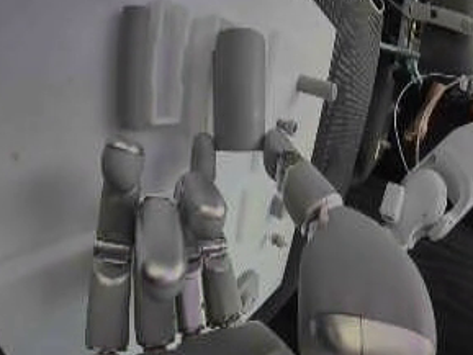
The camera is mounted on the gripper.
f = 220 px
I'm about to grab the cylinder. How wide is it?
[A] 0.032m
[B] 0.048m
A
what is distance of the blocks to the camera
[A] 0.105m
[B] 0.068m
A
